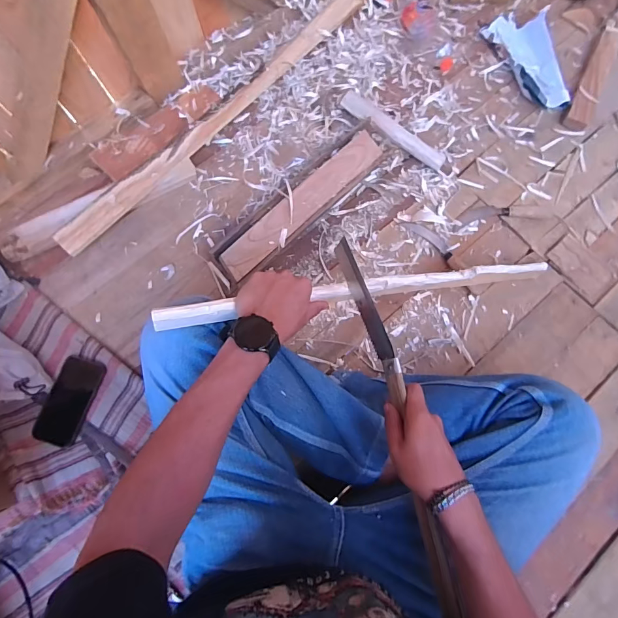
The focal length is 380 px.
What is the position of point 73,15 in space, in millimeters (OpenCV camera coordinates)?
(-374, -467, 605)

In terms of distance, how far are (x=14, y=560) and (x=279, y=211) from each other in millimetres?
732

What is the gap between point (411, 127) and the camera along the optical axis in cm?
83.1

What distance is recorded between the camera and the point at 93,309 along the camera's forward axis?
2.360ft

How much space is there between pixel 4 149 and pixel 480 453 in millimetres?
946

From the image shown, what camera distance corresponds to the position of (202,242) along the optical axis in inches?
29.74

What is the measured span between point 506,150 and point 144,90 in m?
0.77

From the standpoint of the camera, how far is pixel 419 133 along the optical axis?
32.73 inches

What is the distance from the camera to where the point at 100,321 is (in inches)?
28.21

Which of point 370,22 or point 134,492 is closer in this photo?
point 134,492

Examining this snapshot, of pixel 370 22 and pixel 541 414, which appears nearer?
pixel 541 414

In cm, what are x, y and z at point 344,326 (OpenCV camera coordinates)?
(6.7, 3.3, 72.1)

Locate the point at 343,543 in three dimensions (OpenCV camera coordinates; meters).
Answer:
(0.044, 0.295, 0.478)

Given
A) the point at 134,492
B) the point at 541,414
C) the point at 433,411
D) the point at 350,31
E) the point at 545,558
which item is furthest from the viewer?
the point at 350,31

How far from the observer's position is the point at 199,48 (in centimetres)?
80.9

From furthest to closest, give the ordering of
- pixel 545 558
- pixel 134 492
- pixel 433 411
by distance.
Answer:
pixel 545 558
pixel 433 411
pixel 134 492

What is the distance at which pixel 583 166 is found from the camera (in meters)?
0.81

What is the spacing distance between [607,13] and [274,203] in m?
0.94

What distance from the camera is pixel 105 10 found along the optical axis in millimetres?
610

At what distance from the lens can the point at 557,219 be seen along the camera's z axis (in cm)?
77.4

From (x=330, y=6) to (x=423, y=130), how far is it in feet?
1.22

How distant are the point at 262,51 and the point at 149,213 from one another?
455mm

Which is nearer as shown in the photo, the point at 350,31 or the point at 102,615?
the point at 102,615
